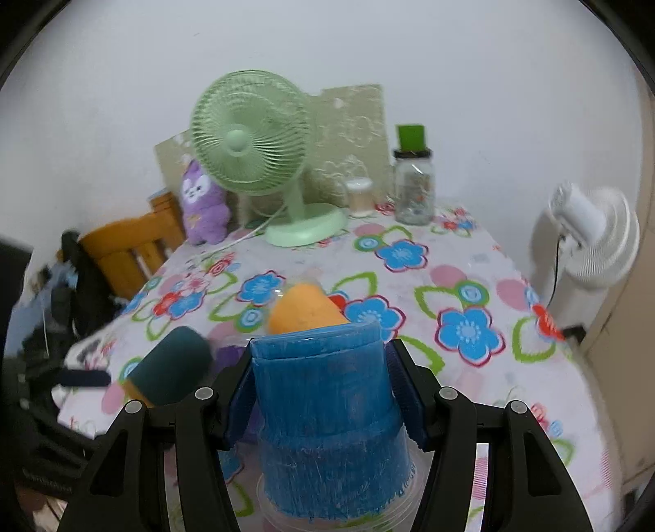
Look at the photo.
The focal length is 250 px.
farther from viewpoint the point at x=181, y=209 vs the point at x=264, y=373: the point at x=181, y=209
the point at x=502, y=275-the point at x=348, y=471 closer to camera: the point at x=348, y=471
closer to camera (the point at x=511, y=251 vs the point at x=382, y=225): the point at x=382, y=225
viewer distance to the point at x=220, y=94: 28 centimetres
